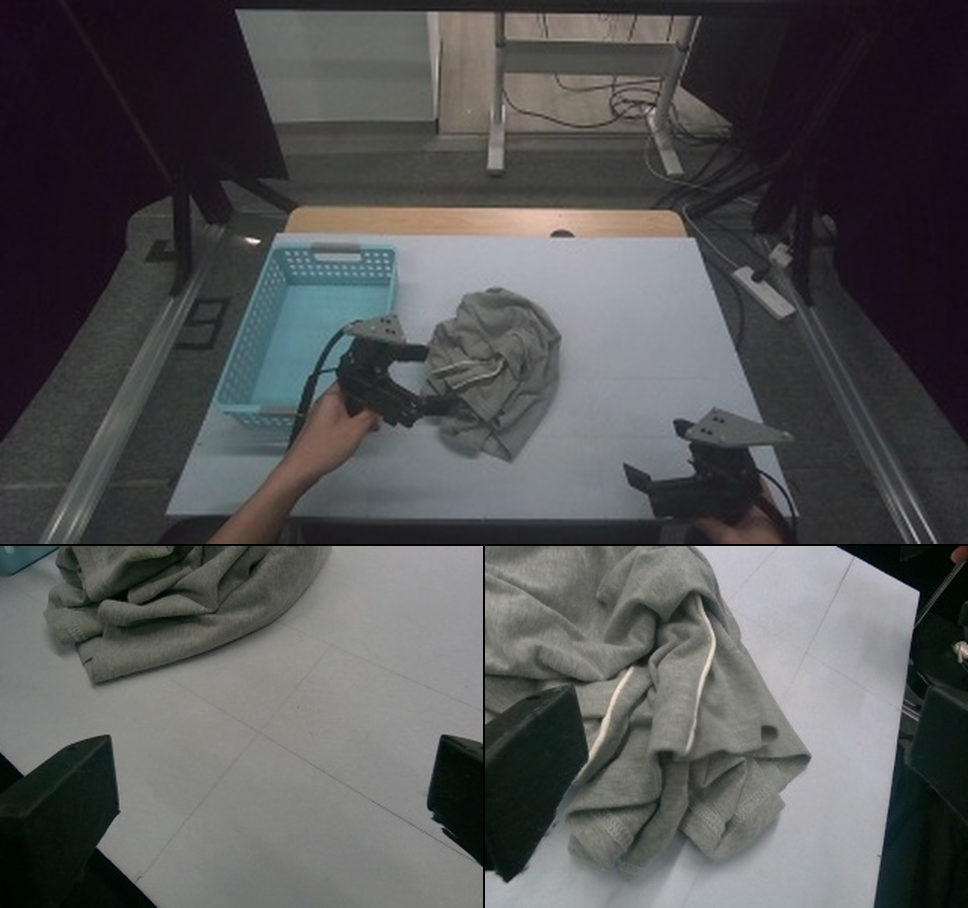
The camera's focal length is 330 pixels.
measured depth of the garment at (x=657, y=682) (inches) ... 6.6
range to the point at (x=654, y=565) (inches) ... 6.6
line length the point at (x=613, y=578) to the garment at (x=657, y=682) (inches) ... 3.0
